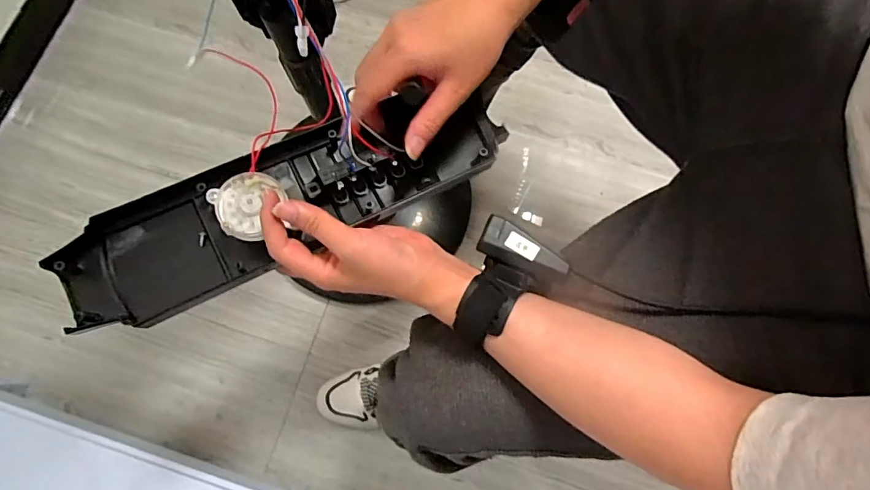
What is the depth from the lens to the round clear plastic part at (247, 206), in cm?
35.1
